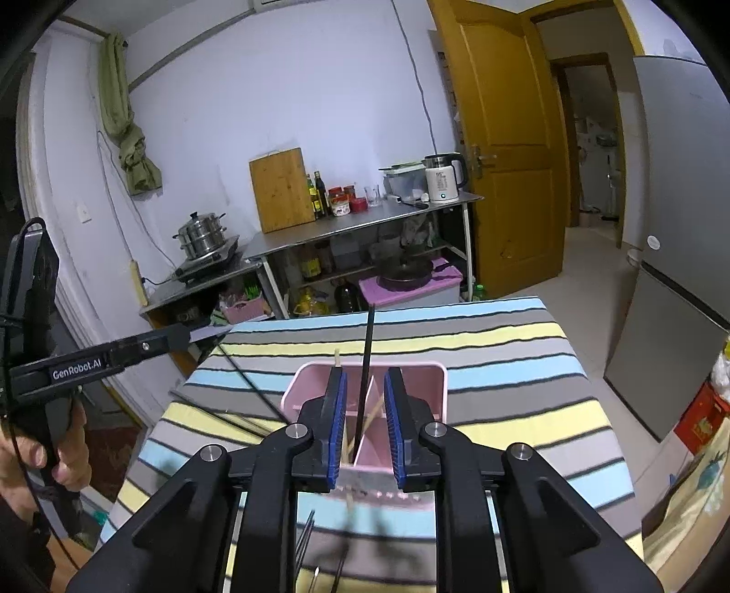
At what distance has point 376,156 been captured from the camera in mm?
1488

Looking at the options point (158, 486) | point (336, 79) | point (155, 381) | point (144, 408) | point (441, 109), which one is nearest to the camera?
point (158, 486)

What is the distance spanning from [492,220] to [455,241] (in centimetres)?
25.9

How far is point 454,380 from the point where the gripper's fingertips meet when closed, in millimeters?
298

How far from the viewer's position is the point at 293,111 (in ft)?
4.20

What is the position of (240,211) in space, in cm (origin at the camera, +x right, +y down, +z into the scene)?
(-72.4, -55.8, 148.5)

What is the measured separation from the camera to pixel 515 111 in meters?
1.15

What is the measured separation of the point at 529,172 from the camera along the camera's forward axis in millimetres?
1345

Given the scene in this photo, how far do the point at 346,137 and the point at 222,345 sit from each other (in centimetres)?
134.7

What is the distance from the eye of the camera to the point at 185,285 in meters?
1.20

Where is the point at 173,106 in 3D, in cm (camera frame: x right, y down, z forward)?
(-114.0, -119.9, 106.7)

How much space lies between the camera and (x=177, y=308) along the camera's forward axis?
4.311 feet

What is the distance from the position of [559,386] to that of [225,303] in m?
1.37

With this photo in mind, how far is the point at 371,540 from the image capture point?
0.724ft

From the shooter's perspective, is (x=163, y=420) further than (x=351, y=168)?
No

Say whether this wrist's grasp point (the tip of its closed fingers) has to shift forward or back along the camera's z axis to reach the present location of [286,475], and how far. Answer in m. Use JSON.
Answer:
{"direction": "back", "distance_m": 0.067}

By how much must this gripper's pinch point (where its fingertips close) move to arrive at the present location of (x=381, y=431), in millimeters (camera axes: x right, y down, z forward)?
(16, 80, 114)

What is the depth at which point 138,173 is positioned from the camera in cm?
109.7

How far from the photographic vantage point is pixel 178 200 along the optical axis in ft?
4.41

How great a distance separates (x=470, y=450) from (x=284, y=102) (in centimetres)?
174.7

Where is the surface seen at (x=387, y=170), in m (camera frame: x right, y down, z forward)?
(0.131, -0.727, 1.383)

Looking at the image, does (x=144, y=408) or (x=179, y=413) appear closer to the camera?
(x=179, y=413)

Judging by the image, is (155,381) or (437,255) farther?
(437,255)

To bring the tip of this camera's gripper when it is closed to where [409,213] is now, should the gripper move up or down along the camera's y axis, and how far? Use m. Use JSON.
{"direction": "up", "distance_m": 0.456}

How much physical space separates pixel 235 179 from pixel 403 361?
58.75 inches

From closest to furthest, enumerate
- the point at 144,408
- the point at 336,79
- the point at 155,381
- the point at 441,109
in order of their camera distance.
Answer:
the point at 144,408
the point at 155,381
the point at 336,79
the point at 441,109

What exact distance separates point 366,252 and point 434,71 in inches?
50.67
